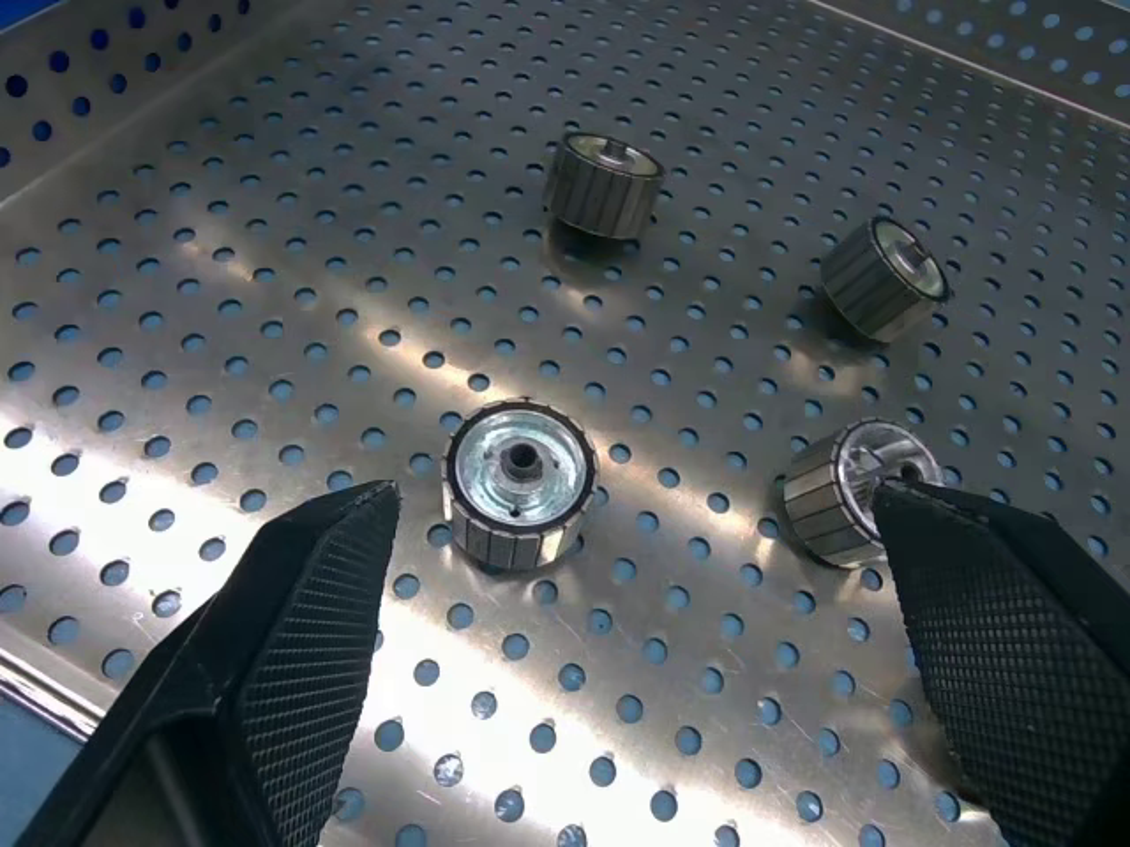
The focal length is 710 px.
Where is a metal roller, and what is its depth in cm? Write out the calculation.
Pixel: (834, 477)
Opposite edges: (805, 544), (903, 429)
Apparent size = sqrt((903 - 805)^2 + (544 - 429)^2) = 151 px
Physical size ≈ 4.3 cm
Depth = focal length * physical size / apparent size = 710 * 4.3 / 151 = 20.2 cm
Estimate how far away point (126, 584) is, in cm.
17.0
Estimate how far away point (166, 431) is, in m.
0.192
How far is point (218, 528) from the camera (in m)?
0.181
